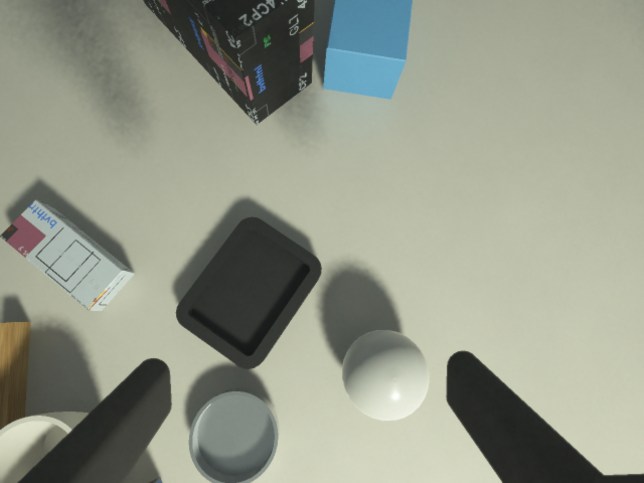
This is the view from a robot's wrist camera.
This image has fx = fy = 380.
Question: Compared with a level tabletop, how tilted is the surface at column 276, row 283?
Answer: 0 deg

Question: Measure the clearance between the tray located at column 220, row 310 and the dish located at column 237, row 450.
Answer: 0.6 inches

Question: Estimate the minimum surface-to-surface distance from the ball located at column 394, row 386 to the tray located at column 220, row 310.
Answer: 1.8 inches

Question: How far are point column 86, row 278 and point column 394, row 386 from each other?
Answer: 8.7 inches

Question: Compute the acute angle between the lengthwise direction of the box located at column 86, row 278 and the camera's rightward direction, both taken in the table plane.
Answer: 37 deg

